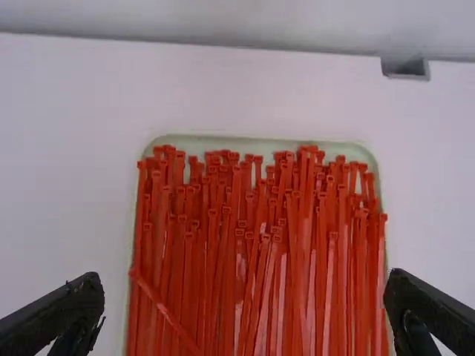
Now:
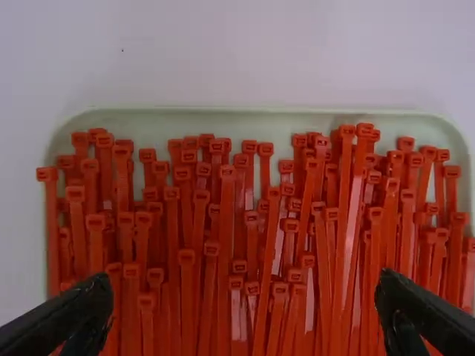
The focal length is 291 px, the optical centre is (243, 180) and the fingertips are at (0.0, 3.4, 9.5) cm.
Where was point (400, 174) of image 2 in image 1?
[336, 174]
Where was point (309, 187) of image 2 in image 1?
[283, 180]
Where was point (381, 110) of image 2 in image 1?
[326, 140]
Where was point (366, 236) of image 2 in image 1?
[317, 209]
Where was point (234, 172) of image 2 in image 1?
[241, 170]
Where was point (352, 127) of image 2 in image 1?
[307, 148]
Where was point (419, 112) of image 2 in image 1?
[348, 141]
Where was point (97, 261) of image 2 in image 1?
[164, 212]
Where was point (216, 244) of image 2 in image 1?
[229, 207]
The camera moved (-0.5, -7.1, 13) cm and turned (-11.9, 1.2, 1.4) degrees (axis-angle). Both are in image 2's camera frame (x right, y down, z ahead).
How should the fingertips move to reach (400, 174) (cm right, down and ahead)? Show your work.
Same point in image 1: (336, 174)
Lens distortion: small
Corrected for the turn = (336, 174) rotated by (11.9, -1.2, -1.4) degrees = (331, 110)
Parallax in x = 331 - 400 = -69 px
Pixels from centre = 331 - 243 = 88 px
Depth = (focal length × move right - pixels from centre × move ahead) / parallax = (291 × (-0.5) - 88 × 13) / (-69) = (-145.5 - 1144) / (-69) = -1289.5 / (-69) = 18.7 cm
Right of the camera = (x - centre x) × depth / focal length = (400 - 243) × 18.7 / 291 = 10.1 cm
Down from the camera = (y - centre y) × depth / focal length = (174 - 180) × 18.7 / 291 = -0.4 cm
From the fingertips = (right, down, depth) - fingertips = (10.1, -0.4, 18.7) - (0.0, 3.4, 9.5) = (10.1, -3.8, 9.2) cm
Between the fingers? no
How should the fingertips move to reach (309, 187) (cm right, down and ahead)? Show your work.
Same point in image 1: (283, 180)
Lens distortion: small
Corrected for the turn = (283, 180) rotated by (11.9, -1.2, -1.4) degrees = (277, 118)
Parallax in y = 118 - 187 = -69 px
Pixels from centre = 118 - 180 = -62 px
Depth = (focal length × move down - pixels from centre × move ahead) / parallax = (291 × (-7.1) - (-62) × 13) / (-69) = (-2066.1 - (-806)) / (-69) = -1260.1 / (-69) = 18.3 cm
Right of the camera = (x - centre x) × depth / focal length = (309 - 243) × 18.3 / 291 = 4.2 cm
Down from the camera = (y - centre y) × depth / focal length = (187 - 180) × 18.3 / 291 = 0.4 cm
From the fingertips = (right, down, depth) - fingertips = (4.2, 0.4, 18.3) - (0.0, 3.4, 9.5) = (4.2, -3.0, 8.8) cm
Between the fingers? no
